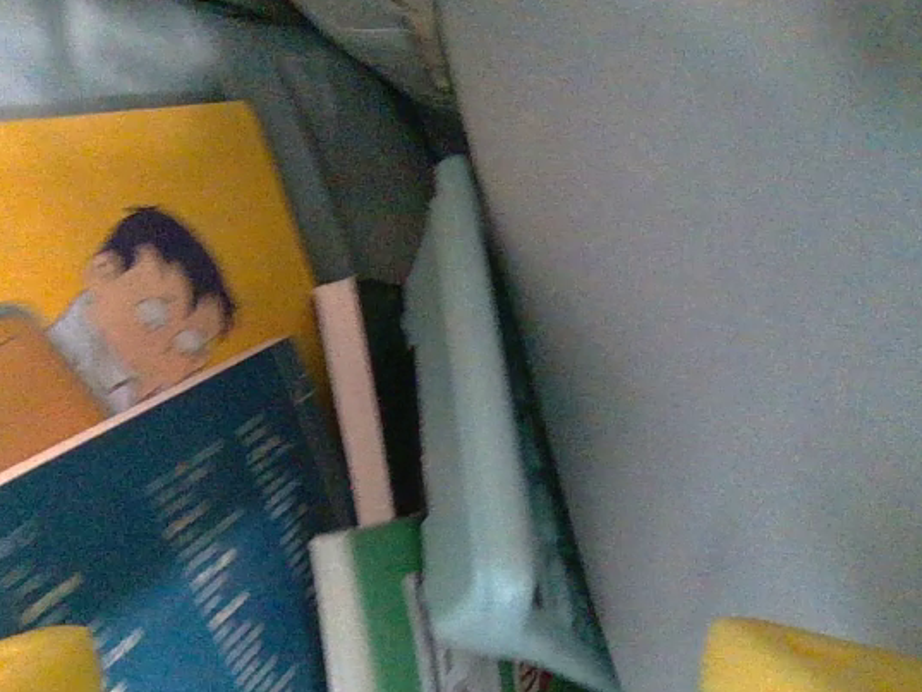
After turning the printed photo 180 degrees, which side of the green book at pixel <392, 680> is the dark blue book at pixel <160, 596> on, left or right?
right
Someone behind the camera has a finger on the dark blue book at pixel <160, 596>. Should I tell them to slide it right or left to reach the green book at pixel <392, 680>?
right
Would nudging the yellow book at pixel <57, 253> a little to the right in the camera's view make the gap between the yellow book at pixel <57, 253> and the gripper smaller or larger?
smaller
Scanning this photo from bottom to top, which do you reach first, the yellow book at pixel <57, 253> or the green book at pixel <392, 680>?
the green book
